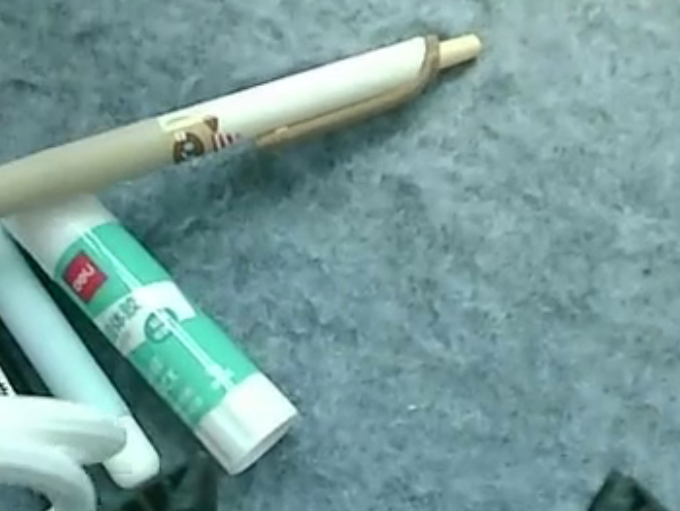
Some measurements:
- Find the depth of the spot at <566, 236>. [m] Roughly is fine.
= 0.20
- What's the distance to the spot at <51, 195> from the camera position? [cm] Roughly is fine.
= 18
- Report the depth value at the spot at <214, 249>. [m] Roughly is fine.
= 0.20
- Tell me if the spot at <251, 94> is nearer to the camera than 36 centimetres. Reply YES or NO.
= YES
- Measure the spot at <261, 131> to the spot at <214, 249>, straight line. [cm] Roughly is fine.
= 3
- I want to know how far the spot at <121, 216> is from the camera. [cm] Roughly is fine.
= 21
